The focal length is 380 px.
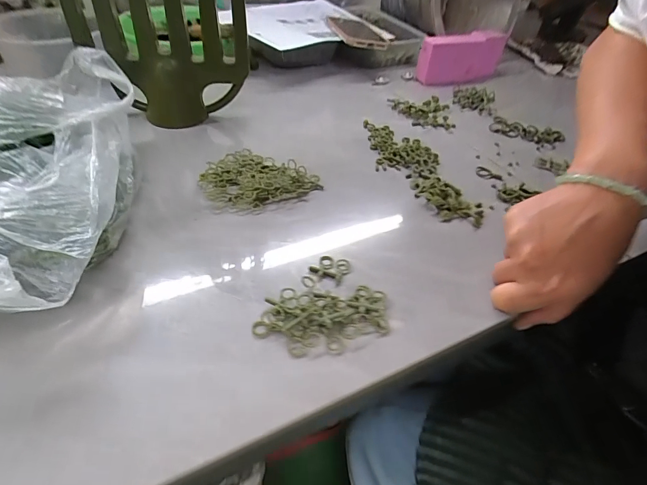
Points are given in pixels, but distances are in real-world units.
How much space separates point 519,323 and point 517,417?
17.9 cm

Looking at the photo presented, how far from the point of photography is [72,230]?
27.6 cm

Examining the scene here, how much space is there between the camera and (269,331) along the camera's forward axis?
0.29m

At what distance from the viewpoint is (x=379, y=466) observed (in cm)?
45.8

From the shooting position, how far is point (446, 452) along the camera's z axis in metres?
0.43

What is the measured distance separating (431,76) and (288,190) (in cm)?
40.6

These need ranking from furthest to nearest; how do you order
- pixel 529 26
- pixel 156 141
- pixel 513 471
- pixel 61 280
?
pixel 529 26 → pixel 156 141 → pixel 513 471 → pixel 61 280

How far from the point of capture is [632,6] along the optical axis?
0.34 m

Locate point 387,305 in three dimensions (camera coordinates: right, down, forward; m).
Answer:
(0.052, 0.052, 0.314)

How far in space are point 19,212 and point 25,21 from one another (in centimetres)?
50.3

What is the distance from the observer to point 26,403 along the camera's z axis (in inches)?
9.48

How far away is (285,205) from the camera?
15.60 inches

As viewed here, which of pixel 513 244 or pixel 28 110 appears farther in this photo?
pixel 28 110

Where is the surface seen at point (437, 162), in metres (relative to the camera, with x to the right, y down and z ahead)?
(0.143, -0.101, 0.479)

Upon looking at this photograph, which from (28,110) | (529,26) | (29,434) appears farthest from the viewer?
(529,26)

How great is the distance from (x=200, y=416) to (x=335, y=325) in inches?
4.35

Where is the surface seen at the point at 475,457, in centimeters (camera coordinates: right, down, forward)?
(16.4, 23.2, 41.3)

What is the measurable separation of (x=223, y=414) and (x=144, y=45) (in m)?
0.43

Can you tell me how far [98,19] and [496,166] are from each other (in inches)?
20.01

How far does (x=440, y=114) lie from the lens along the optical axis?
0.57m

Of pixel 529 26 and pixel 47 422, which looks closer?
pixel 47 422

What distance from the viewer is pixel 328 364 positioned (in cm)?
27.2

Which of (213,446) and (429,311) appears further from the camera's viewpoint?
(429,311)
